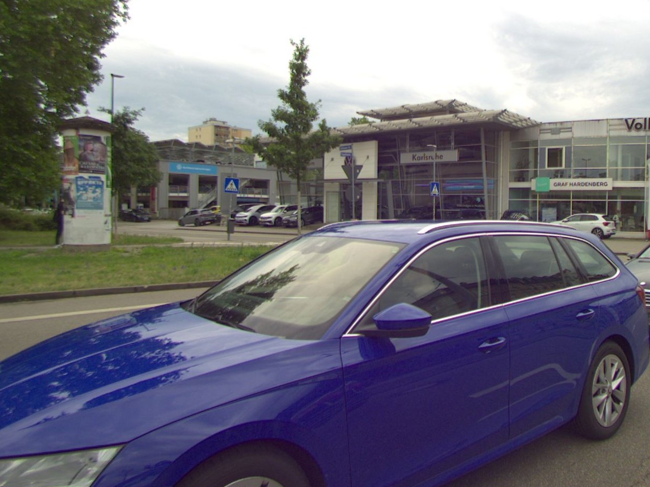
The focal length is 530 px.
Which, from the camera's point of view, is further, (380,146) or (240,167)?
(240,167)

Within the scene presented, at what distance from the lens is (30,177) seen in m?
23.4

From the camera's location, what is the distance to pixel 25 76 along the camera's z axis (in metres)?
20.3

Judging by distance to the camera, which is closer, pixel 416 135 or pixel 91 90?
pixel 91 90

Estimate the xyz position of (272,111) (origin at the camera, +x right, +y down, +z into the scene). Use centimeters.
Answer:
(-166, -411, 1712)

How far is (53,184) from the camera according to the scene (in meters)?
24.0

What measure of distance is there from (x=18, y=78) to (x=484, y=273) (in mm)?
23515

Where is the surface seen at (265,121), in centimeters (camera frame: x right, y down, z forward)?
(-192, -387, 1749)

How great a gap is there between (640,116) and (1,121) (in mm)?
35415

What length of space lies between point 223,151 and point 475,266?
2953 inches

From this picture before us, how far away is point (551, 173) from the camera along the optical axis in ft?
115

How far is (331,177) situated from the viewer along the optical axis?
4204cm

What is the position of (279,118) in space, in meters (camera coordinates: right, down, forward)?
(-1.40, -3.82, 16.79)

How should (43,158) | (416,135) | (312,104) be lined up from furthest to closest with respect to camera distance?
(416,135) > (43,158) > (312,104)

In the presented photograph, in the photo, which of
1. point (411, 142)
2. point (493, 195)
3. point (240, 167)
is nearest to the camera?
point (493, 195)

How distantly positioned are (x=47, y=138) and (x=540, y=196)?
31.2 metres

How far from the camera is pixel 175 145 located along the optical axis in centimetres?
7291

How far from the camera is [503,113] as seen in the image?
99.7ft

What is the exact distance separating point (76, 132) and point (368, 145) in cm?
2461

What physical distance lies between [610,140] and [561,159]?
5.66 meters

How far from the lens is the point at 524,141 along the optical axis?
36.2m

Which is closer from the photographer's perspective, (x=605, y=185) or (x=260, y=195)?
(x=605, y=185)

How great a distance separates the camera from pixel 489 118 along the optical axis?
31.8m
